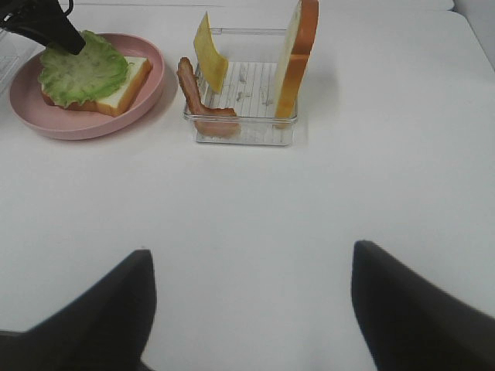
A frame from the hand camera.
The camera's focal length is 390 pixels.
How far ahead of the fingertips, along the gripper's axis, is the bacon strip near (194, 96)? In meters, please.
It's 0.36m.
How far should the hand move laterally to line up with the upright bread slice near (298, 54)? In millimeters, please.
My estimate is 60mm right.
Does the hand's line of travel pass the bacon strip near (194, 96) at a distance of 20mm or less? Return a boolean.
False
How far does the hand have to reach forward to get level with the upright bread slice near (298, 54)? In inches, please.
13in forward.
